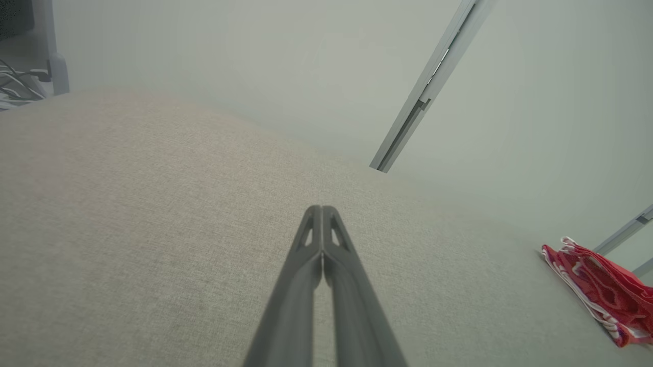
Q: As seen in the photo, which lies farther from the camera: the spot at (301, 164) or the spot at (241, 162)?
A: spot at (301, 164)
Q: Could you tell me how far apart the spot at (164, 20) and the spot at (346, 203) really are (centimeters)? Number only.
A: 66.8
Q: Looking at this photo, is the spot at (363, 179) farther from the camera than the spot at (164, 20)? True or false?
A: false
Q: What's the range from the camera to the spot at (395, 279) (centimeters)? Number only.
A: 25.5
Q: Between the spot at (573, 313) and the spot at (241, 162), what's the distance (centimeters)? Number only.
A: 50.6
